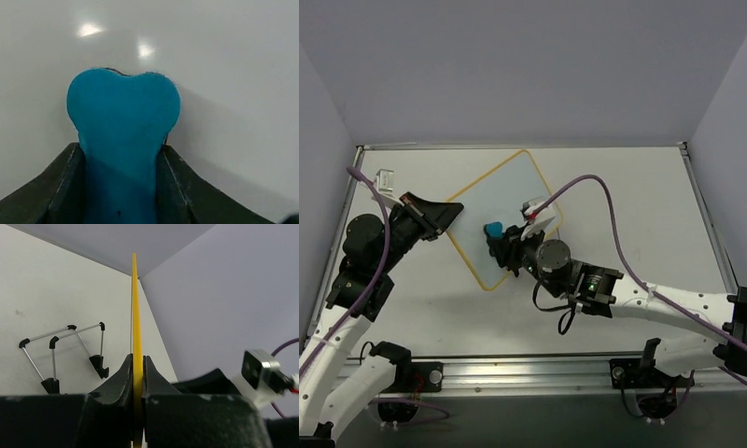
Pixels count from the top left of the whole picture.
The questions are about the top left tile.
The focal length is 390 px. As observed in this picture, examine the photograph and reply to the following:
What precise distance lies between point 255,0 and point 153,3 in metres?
0.039

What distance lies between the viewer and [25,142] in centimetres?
14.8

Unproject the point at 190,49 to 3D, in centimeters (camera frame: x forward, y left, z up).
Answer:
(15.0, -1.5, 2.4)

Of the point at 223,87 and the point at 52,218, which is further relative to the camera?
the point at 223,87

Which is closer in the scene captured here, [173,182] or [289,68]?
[173,182]

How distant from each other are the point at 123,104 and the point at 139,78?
0.035 feet

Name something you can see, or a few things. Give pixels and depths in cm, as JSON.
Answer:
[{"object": "eraser", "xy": [121, 158], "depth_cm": 13.3}]

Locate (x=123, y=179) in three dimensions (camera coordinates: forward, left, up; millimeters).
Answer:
(134, 9, -23)

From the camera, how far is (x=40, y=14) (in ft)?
0.460

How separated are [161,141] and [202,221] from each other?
0.190 ft

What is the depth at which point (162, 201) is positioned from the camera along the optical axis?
11.2 cm

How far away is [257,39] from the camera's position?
0.500 feet

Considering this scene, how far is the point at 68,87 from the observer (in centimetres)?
13.2

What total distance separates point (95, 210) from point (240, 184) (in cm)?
6.0

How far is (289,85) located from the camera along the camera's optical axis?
0.156m

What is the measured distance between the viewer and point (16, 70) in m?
0.143

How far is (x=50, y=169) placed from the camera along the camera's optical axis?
0.114 meters
